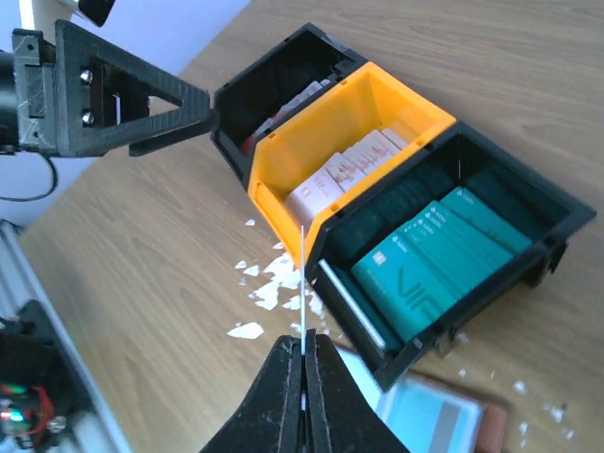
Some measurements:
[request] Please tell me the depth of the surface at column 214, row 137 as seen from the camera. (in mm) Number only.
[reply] 471
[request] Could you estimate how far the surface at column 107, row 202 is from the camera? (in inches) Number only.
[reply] 21.6
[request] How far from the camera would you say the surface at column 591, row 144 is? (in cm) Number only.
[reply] 33.2
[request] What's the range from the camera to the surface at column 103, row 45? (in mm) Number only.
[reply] 192
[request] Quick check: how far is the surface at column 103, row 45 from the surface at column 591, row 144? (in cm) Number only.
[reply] 38.9
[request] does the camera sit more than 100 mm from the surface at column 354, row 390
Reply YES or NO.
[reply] NO
